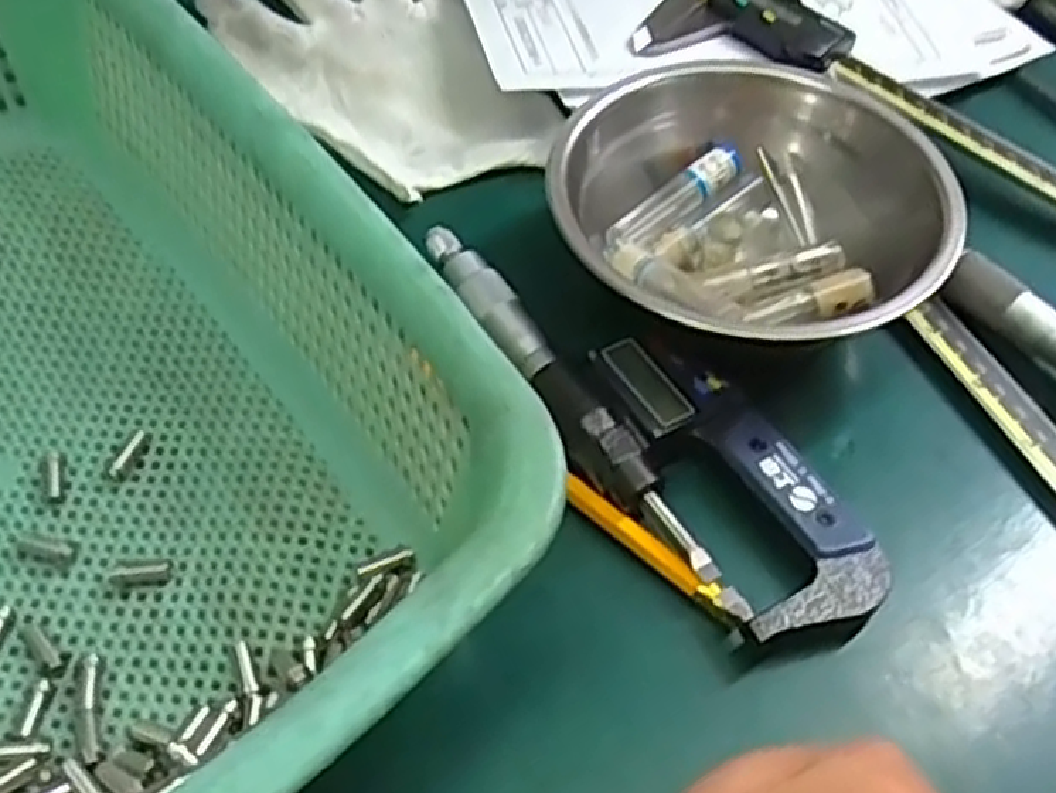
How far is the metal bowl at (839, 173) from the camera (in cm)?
34.4
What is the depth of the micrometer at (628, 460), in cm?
32.9
